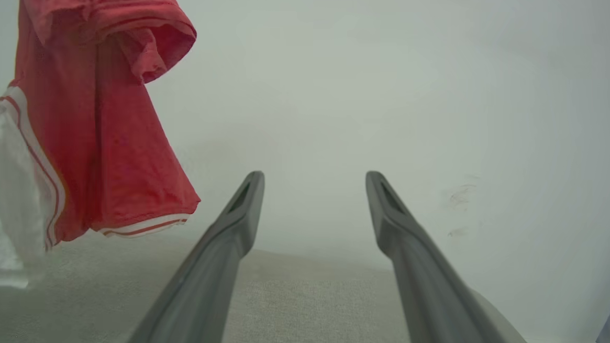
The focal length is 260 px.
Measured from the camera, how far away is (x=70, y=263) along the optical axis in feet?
1.200

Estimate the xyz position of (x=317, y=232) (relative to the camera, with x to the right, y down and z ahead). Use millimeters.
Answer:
(32, 155, 656)

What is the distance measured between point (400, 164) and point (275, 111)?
31.9cm

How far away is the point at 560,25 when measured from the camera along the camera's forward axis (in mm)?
508

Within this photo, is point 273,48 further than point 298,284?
Yes

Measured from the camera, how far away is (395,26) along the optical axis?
0.536 meters

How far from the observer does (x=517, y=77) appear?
0.538 meters

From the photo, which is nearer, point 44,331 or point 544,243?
point 44,331

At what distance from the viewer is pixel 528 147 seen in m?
0.569

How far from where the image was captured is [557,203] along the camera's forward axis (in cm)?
59.4

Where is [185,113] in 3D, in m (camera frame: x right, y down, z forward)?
(-0.285, -0.138, 0.613)

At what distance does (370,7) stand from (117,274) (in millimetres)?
662

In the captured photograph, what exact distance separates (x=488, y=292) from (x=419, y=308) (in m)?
0.801

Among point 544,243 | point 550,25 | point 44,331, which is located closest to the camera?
point 44,331

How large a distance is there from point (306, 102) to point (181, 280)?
1.812ft

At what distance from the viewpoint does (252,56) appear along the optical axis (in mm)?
572

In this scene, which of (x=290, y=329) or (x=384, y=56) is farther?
(x=384, y=56)

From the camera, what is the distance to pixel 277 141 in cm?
61.0

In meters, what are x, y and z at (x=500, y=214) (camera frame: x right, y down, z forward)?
(0.481, 0.106, 0.610)

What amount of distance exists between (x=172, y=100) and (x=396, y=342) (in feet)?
2.114

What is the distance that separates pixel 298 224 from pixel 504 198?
50.8cm

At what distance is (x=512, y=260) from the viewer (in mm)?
635

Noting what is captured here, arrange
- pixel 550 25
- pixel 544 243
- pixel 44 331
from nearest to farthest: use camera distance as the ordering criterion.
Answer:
pixel 44 331 < pixel 550 25 < pixel 544 243
